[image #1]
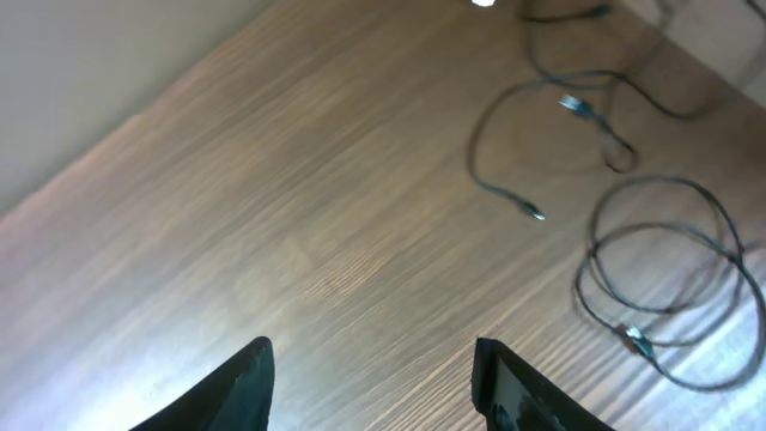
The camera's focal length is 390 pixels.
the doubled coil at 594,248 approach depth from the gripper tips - 29 centimetres
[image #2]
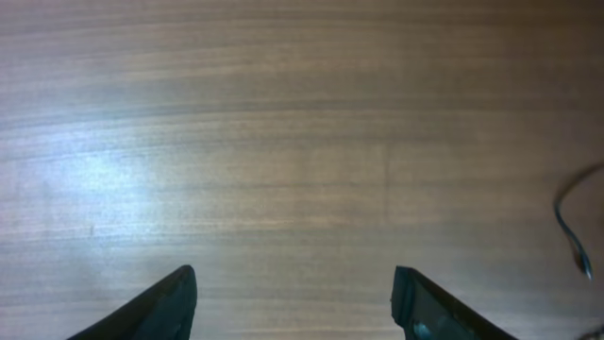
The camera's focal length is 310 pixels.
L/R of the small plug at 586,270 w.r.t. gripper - right
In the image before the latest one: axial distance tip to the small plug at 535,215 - 32 centimetres
